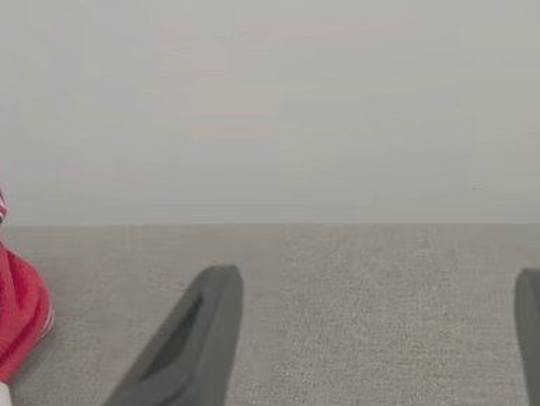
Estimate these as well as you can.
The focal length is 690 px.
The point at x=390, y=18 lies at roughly 54.7 cm from the camera.
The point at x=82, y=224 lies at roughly 67.7 cm from the camera.
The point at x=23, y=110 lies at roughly 63.5 cm from the camera.
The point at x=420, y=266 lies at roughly 39.8 cm from the camera.
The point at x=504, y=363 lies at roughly 31.3 cm from the camera.
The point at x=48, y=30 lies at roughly 59.7 cm from the camera.
